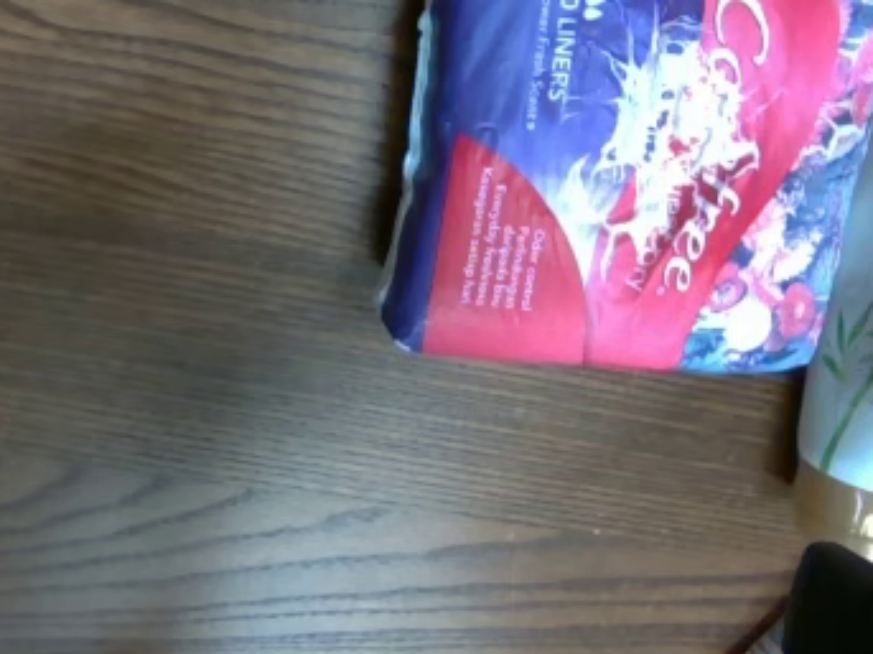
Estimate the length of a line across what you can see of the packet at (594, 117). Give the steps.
True size: about 12.0 cm
Opposite edges: (415, 95), (862, 151)
Size in the image = sqrt((862 - 415)^2 + (151 - 95)^2) = 450 px
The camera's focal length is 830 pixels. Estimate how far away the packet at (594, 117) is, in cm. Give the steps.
Distance = focal length * true size / size in the image = 830 * 12.0 / 450 = 22.1 cm
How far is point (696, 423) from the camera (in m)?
0.303
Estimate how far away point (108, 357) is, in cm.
28.8
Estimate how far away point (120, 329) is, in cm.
28.5
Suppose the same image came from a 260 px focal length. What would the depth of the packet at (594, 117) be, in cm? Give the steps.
Distance = focal length * true size / size in the image = 260 * 12.0 / 450 = 6.9 cm
